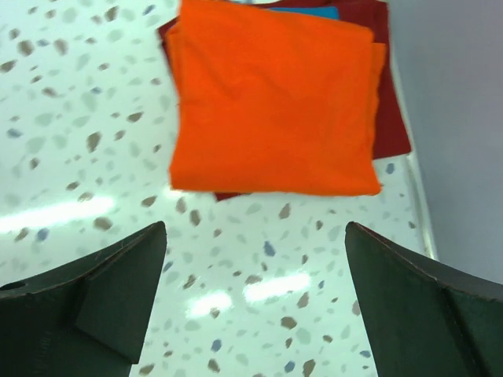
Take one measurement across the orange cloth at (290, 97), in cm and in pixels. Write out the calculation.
Physical size ≈ 23.1 cm
Opposite edges: (179, 94), (377, 101)
Size in pixels = √((377 - 179)² + (101 - 94)²) = 198 px
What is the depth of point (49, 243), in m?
0.370
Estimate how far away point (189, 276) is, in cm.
38.9
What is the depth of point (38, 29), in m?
0.376
